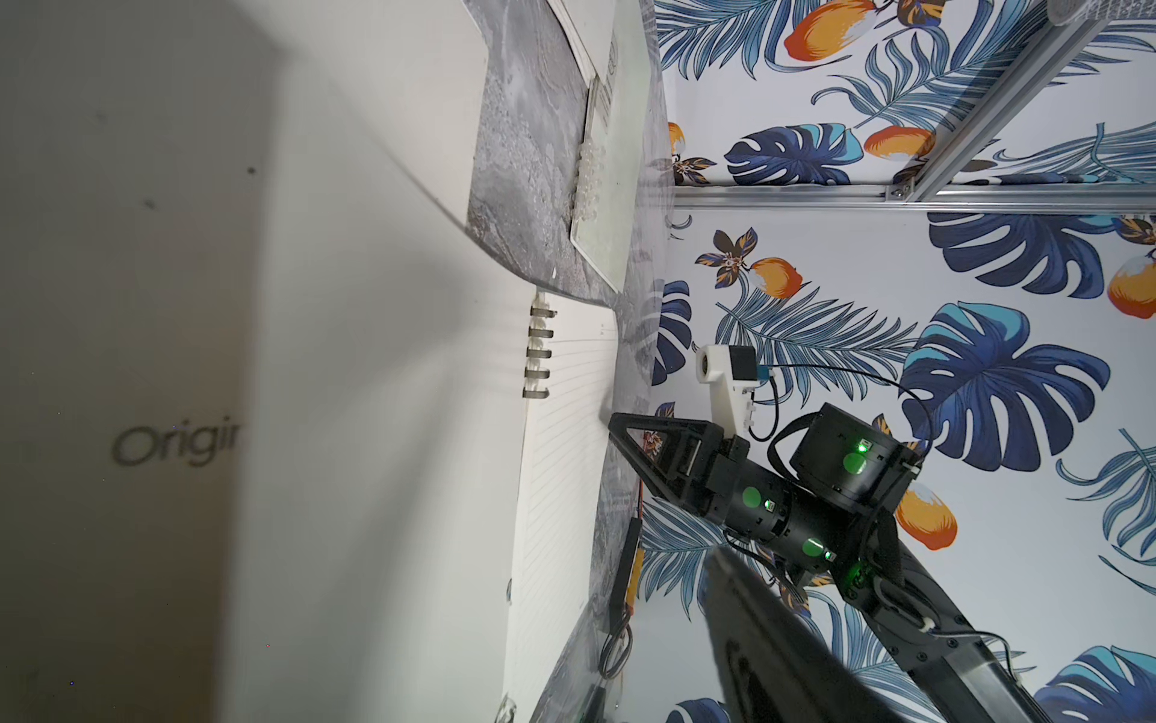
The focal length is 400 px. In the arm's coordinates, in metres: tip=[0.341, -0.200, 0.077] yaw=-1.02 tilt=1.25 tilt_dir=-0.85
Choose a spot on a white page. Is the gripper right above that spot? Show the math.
White page: at (563, 450)
Going straight down, the gripper lands at: (360, 510)
Error right in the image ~ 0.162 m
Error up in the image ~ -0.076 m, after correcting for the viewing angle (in raw pixels, the point is above the landing spot)
Image right, in the arm's axes = (cos(yaw), sin(yaw)) = (cos(-1.02), sin(-1.02)) = (0.523, -0.852)
Image up, in the arm's axes = (-sin(yaw), cos(yaw)) = (0.852, 0.523)
Move = error right * image right + error up * image up = 0.162 * (0.523, -0.852) + (-0.076) * (0.852, 0.523) = (0.020, -0.178) m
Goal = tip + move = (0.341, -0.200) + (0.020, -0.178) = (0.361, -0.378) m
Length of the move = sqrt(0.020**2 + (-0.178)**2) = 0.179 m
Lined up (within 0.02 m)? 0.179 >= 0.02, so no
